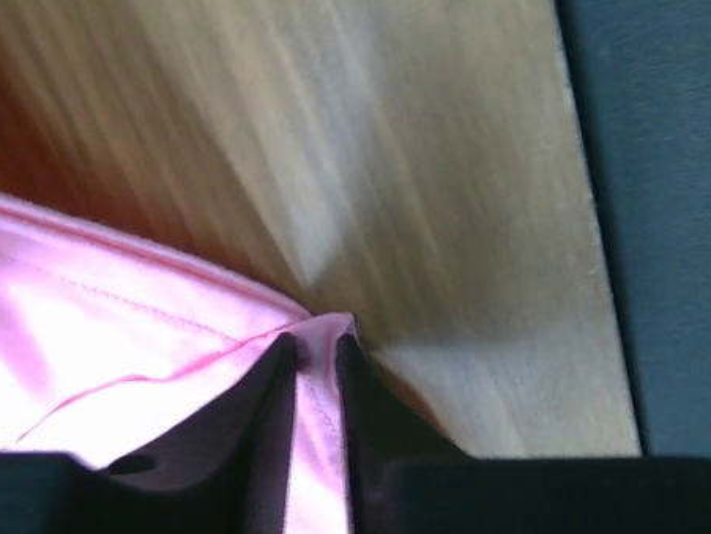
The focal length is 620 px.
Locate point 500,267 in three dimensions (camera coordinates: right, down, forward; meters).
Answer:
(0.031, 0.000, 0.135)

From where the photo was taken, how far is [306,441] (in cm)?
16.4

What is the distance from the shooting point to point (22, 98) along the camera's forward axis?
0.148 metres

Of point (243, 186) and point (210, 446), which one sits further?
point (243, 186)

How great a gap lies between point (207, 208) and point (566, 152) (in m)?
0.082

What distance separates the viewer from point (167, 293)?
15.1cm

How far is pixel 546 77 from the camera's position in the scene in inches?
4.50

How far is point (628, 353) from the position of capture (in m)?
0.137

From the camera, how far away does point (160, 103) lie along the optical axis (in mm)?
139

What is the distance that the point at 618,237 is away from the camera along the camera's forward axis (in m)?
0.124

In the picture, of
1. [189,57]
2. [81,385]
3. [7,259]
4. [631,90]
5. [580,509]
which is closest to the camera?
[580,509]

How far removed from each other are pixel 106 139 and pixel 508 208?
0.096m

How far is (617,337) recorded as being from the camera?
13.5 cm

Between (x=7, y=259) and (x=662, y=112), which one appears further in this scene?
(x=7, y=259)

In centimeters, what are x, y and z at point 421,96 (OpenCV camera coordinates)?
(1.3, -3.4, 12.3)

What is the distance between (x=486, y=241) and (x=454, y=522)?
106mm

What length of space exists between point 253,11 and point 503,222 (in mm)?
67

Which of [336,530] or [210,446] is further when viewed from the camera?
[336,530]

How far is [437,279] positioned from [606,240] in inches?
1.44

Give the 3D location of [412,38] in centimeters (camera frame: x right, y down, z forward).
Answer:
(1.1, -4.4, 11.8)

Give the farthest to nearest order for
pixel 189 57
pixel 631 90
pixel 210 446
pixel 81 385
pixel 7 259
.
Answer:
pixel 81 385
pixel 7 259
pixel 189 57
pixel 631 90
pixel 210 446

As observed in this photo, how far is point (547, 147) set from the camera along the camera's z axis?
0.120m

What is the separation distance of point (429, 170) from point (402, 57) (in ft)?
0.077
